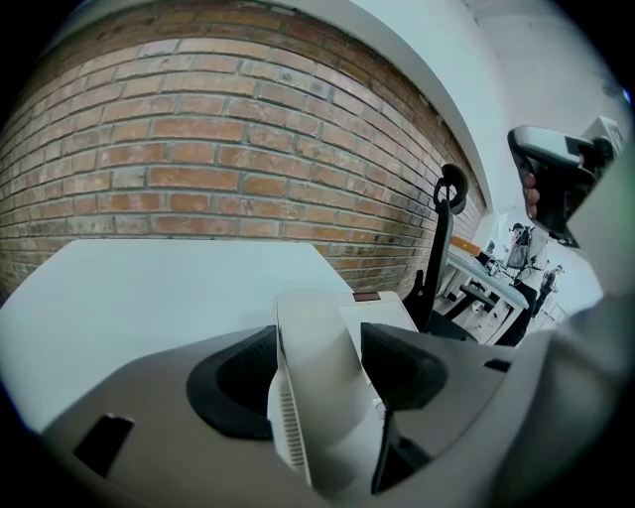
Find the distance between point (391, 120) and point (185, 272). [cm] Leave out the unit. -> 73.6
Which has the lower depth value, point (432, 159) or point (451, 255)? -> point (432, 159)
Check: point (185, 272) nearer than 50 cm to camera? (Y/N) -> Y
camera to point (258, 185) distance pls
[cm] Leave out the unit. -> 34.3
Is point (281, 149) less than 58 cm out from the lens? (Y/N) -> Y
